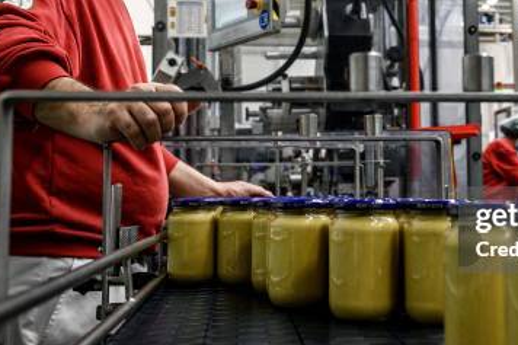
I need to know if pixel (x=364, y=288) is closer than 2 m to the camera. yes
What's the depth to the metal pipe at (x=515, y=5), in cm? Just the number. 410.9
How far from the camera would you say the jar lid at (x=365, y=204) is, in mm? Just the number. 1045
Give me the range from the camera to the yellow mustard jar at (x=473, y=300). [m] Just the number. 0.845
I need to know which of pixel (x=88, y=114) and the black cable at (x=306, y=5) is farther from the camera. black cable at (x=306, y=5)
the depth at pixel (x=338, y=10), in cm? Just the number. 295.2
